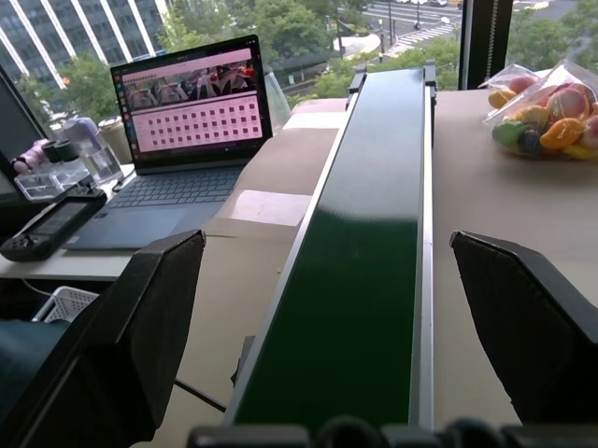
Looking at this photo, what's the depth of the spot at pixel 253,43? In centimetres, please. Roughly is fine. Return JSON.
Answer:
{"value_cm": 64}
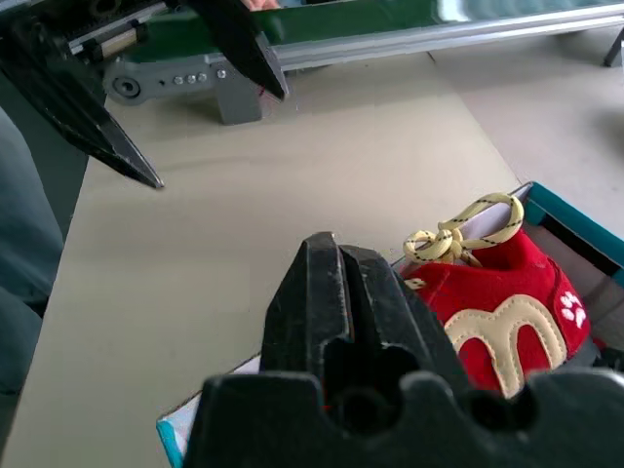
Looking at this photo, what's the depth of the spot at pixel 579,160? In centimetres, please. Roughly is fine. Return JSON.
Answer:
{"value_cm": 36}
